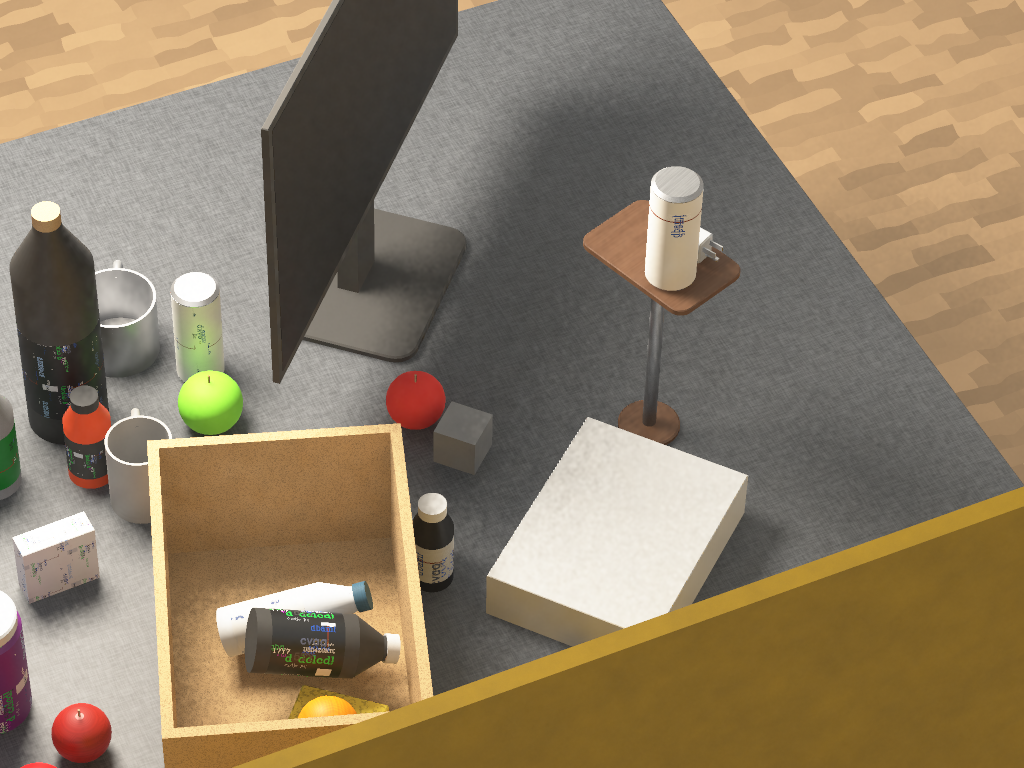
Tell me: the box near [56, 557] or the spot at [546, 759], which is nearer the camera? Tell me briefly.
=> Should be the spot at [546, 759].
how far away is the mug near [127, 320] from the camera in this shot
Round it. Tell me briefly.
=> About 3.8 m.
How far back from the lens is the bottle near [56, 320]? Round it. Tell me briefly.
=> I'd say 3.5 m.
